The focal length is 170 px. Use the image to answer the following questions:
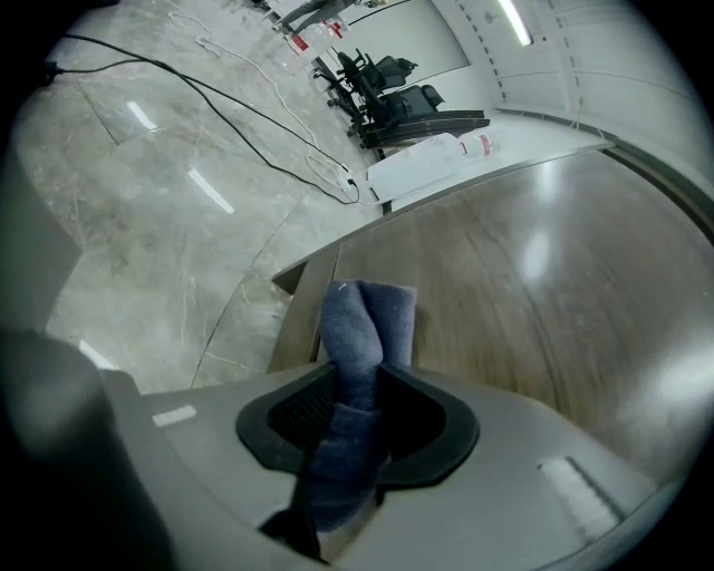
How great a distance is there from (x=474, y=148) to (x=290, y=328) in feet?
5.628

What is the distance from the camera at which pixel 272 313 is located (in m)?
0.342

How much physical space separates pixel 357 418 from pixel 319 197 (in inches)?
28.18

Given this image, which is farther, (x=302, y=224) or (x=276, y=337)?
(x=302, y=224)

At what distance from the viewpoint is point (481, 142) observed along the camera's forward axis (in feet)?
3.051

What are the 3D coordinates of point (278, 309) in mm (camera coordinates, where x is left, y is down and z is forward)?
(187, 70, 358)

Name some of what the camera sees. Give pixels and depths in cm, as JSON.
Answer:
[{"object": "twisted cloth", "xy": [362, 322], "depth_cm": 10.8}]

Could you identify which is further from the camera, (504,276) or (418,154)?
(418,154)

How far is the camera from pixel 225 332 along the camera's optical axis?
9.68 inches

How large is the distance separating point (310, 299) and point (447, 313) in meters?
0.172

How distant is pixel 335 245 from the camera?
27.6 cm

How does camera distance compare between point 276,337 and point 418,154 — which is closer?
point 276,337

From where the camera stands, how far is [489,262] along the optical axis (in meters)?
0.115

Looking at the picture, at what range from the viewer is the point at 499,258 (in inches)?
4.41

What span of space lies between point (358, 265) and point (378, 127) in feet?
7.917

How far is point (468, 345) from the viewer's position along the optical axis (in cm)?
9.4

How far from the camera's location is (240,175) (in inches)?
13.44

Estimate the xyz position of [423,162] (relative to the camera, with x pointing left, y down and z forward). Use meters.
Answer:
(-0.518, -0.949, 1.140)
